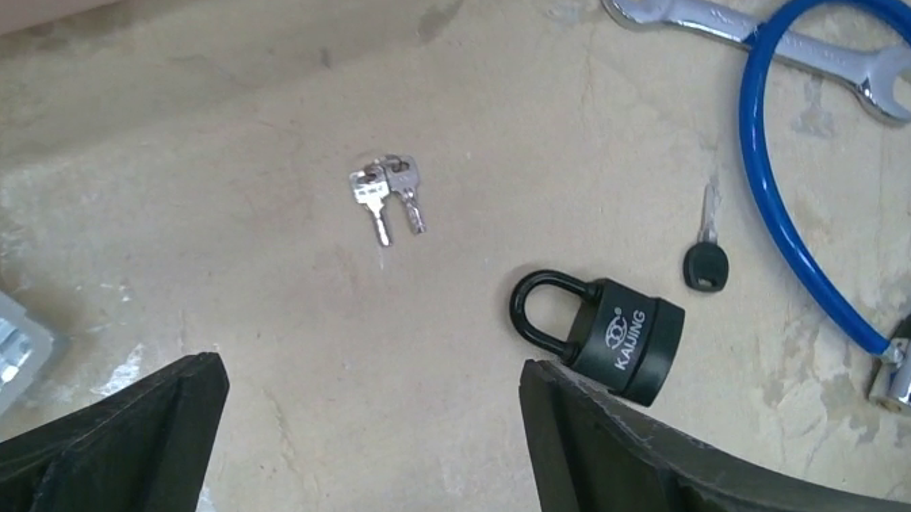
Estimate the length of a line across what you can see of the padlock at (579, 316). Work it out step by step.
Real span ≈ 8.8 cm
Endpoints: (518, 286), (672, 362)
Span in pixels = √((672 - 518)² + (362 - 286)²) = 172 px
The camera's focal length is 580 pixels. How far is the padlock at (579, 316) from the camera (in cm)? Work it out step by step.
Distance = focal length · real span / span in pixels = 580 · 8.8 / 172 = 29.7 cm
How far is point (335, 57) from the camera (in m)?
0.307
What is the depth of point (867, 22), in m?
0.367
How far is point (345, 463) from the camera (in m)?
0.297
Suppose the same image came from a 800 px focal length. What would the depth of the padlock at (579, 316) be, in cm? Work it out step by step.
Distance = focal length · real span / span in pixels = 800 · 8.8 / 172 = 40.9 cm
